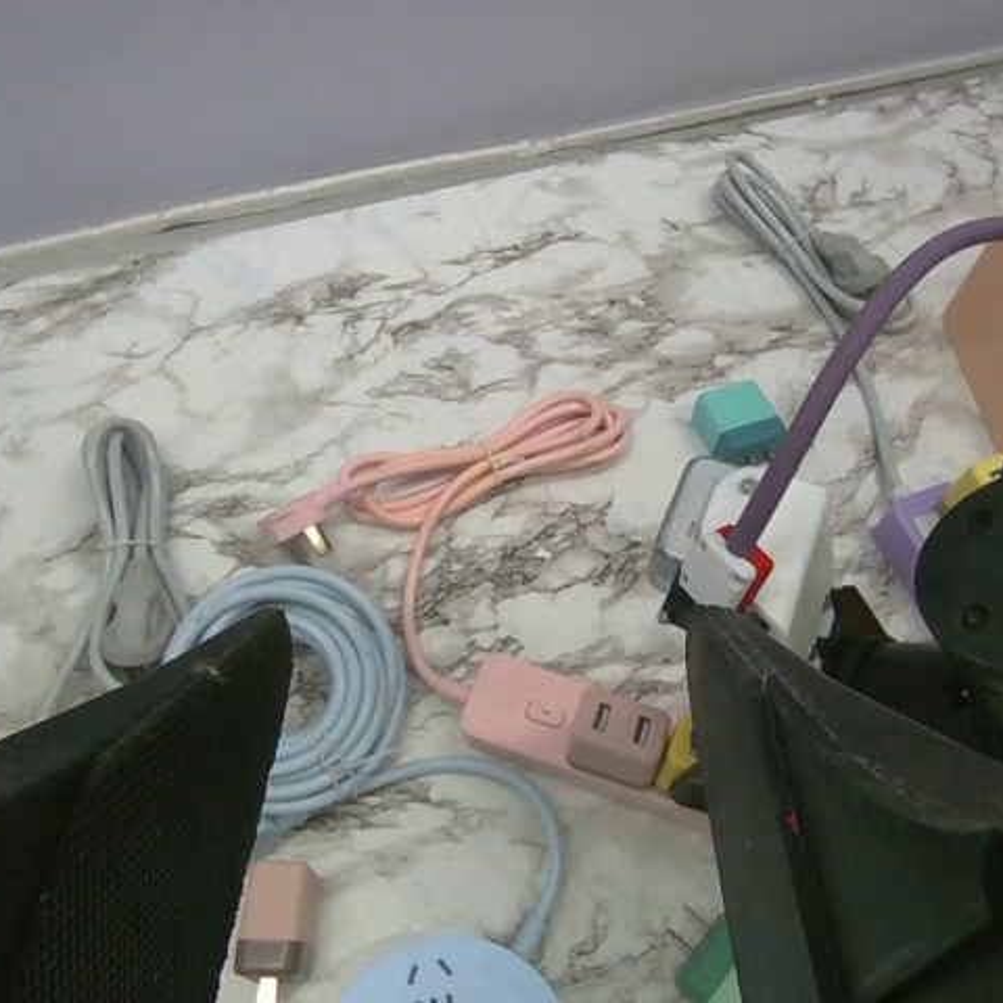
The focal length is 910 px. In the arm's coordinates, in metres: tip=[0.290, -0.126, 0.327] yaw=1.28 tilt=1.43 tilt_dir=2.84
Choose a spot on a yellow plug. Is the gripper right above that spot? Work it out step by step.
Yellow plug: at (663, 782)
Where the gripper would land: (474, 912)
Error right in the picture: about 0.082 m
Error up in the picture: about 0.046 m
Picture right, in the arm's axes = (cos(yaw), sin(yaw)) = (cos(1.28), sin(1.28)) = (0.287, 0.958)
Picture up, in the arm's axes = (-sin(yaw), cos(yaw)) = (-0.958, 0.287)
Move = error right * picture right + error up * picture up = 0.082 * (0.287, 0.958) + 0.046 * (-0.958, 0.287) = (-0.021, 0.092) m
Goal = tip + move = (0.290, -0.126) + (-0.021, 0.092) = (0.269, -0.034) m
Length of the move = sqrt((-0.021)^2 + 0.092^2) = 0.094 m
Lined up (within 0.02 m)? 0.094 >= 0.02, so no
